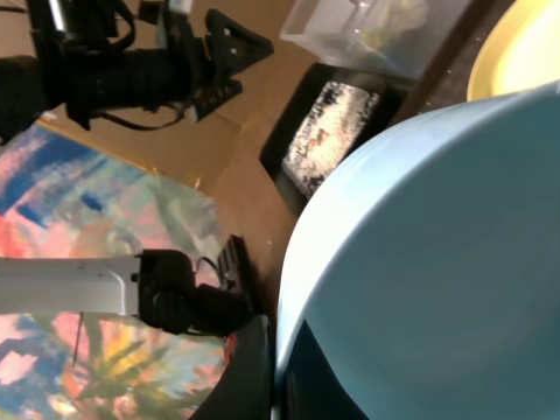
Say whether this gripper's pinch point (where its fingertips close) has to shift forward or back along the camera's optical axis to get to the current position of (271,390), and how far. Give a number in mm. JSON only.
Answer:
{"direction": "back", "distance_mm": 28}

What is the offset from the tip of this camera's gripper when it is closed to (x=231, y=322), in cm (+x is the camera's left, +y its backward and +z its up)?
(6.2, -40.9, -11.6)

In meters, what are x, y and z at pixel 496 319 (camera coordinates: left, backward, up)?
(-0.081, -0.143, -0.041)

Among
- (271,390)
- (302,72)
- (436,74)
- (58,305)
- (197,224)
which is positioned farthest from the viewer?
(197,224)

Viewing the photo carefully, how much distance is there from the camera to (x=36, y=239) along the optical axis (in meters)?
1.011

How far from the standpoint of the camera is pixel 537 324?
140 mm

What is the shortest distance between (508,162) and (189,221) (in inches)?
40.45

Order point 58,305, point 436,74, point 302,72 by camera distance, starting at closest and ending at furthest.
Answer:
point 436,74 < point 58,305 < point 302,72

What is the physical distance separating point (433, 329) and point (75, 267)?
1.382ft

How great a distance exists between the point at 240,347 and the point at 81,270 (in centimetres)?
43.1

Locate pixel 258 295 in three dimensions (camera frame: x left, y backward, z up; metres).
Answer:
(0.032, -0.551, -0.125)

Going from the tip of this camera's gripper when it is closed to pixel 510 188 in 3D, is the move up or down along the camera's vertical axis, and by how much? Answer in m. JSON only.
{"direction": "up", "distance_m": 0.042}

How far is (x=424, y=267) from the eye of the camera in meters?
0.138

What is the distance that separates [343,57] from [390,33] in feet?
0.224

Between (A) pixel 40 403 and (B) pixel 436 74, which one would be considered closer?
(B) pixel 436 74

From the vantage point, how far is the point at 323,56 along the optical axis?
0.571 meters

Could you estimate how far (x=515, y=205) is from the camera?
0.130 metres

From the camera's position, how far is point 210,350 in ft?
4.318

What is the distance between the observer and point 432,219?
0.430 feet

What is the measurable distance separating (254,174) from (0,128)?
0.493 meters

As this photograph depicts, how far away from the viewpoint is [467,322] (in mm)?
144

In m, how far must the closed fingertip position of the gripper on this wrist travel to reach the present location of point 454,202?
0.079

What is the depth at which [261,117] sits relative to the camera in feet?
2.981

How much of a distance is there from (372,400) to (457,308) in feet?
0.152

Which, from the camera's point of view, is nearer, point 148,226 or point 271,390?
point 271,390

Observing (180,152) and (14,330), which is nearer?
(180,152)

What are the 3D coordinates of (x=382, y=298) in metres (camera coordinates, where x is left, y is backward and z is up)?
(-0.037, -0.137, -0.032)
